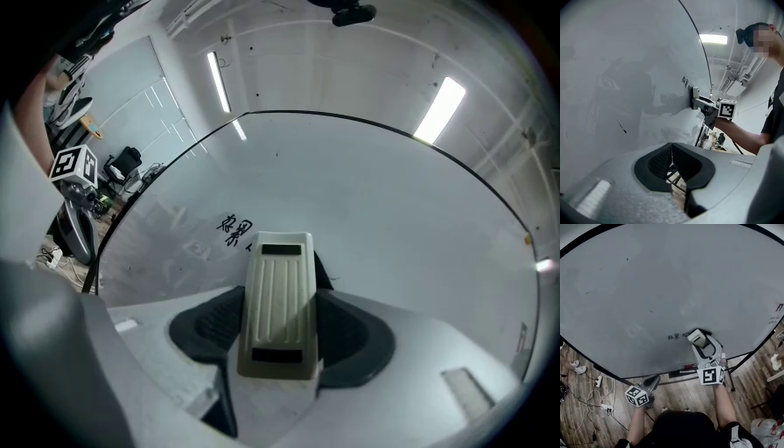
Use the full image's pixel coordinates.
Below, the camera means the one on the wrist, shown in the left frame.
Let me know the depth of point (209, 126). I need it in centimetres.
287.2cm

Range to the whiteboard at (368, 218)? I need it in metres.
0.144m

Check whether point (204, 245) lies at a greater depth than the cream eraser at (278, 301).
yes

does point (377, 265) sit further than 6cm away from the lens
yes

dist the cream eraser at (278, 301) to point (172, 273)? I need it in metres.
0.169m

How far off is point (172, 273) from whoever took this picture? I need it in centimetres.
15.3cm

